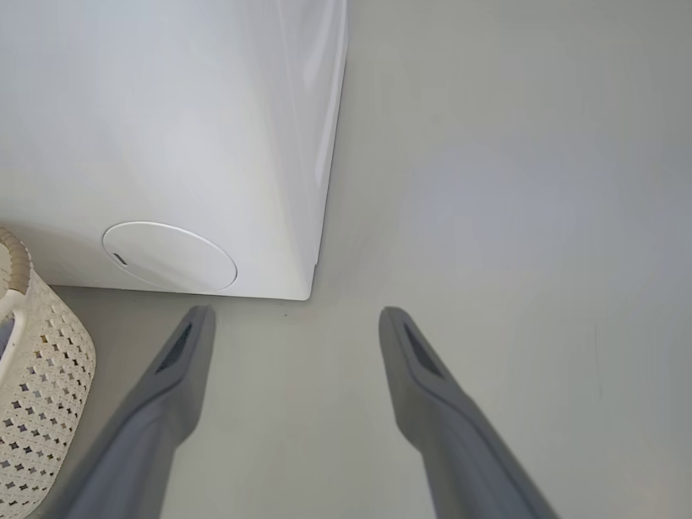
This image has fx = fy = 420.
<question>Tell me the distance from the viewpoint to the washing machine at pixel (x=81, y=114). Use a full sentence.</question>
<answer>The washing machine at pixel (x=81, y=114) has a depth from the camera of 18.9cm.</answer>
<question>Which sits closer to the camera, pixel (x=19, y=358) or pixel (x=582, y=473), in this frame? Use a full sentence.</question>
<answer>Between pixel (x=19, y=358) and pixel (x=582, y=473), the one that comes first in depth is pixel (x=19, y=358).</answer>
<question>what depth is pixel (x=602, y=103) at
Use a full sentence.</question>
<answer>The camera is separated from pixel (x=602, y=103) by 49.1cm.</answer>
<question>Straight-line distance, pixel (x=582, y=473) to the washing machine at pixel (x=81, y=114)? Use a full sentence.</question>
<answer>Measured point to point, pixel (x=582, y=473) and the washing machine at pixel (x=81, y=114) are 38.3cm apart.</answer>
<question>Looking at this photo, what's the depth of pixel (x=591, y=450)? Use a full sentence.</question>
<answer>Seen from the camera, pixel (x=591, y=450) lies at a depth of 31.2cm.</answer>
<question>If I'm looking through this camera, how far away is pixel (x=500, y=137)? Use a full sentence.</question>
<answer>In camera coordinates, pixel (x=500, y=137) has a depth of 47.3cm.</answer>
